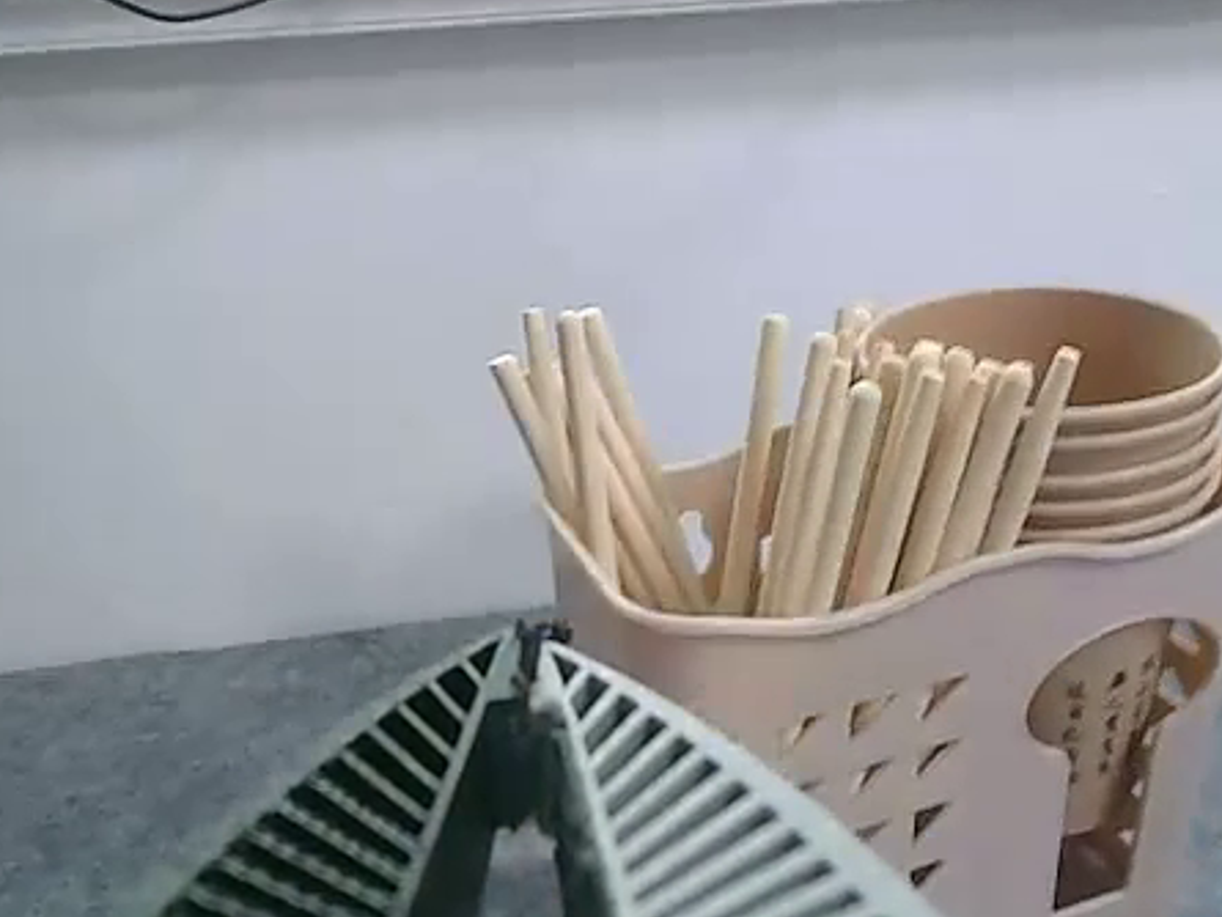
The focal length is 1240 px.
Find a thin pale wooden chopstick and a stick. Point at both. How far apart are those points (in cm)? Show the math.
Thin pale wooden chopstick: at (863, 396), depth ≈ 21.8 cm
Stick: at (1028, 462), depth ≈ 22.4 cm
Gap across the image ≈ 3.3 cm
Depth gap = 22.4 - 21.8 = 0.6 cm
Total distance = √(gap across the image² + depth gap²) = √(3.3² + 0.6²) = 3.4 cm
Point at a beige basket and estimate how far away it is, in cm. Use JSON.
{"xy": [893, 709], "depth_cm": 23.7}
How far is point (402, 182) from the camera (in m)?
0.452
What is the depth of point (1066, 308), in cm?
28.6
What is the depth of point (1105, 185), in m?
0.488
